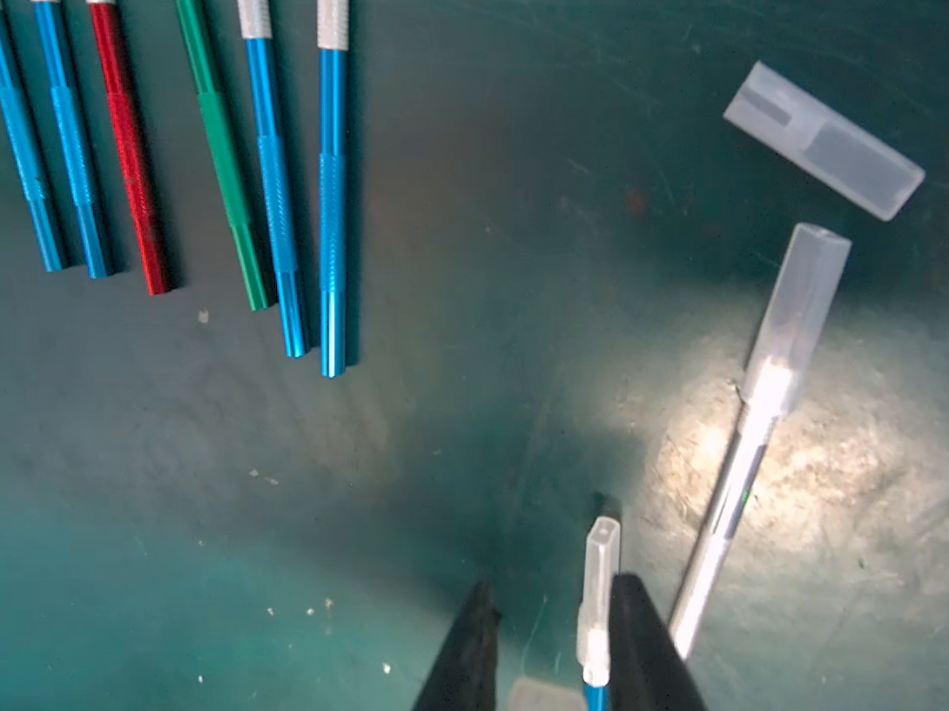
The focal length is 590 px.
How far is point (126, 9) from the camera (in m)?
0.197
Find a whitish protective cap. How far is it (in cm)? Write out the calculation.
Location: (607, 532)
Edges: (590, 684), (605, 517)
Apparent size = sqrt((605 - 590)**2 + (684 - 517)**2) = 168 px
Actual size ~ 5.1 cm
Distance from the camera = focal length * actual size / apparent size = 590 * 5.1 / 168 = 17.9 cm
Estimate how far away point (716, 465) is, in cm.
15.4
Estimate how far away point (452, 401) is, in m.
0.181
